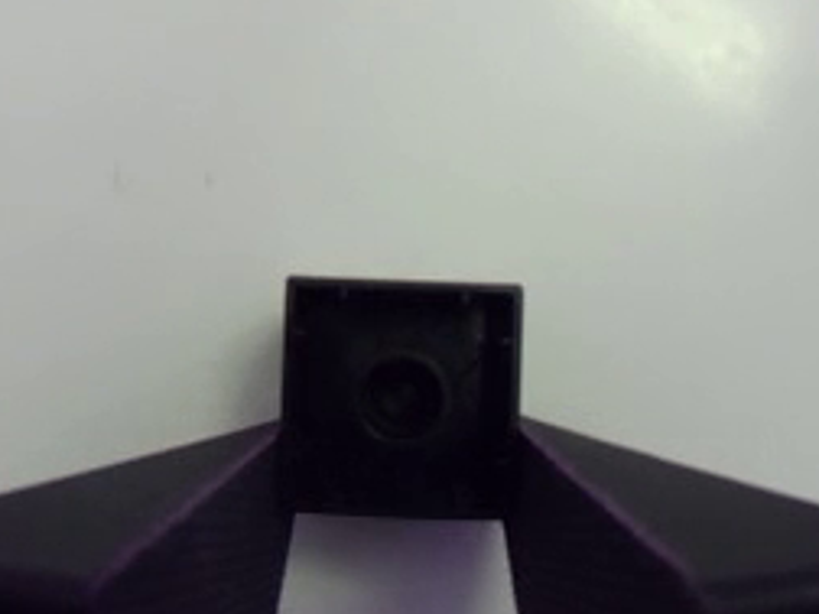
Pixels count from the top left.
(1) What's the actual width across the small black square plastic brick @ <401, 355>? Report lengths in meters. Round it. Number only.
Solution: 0.03
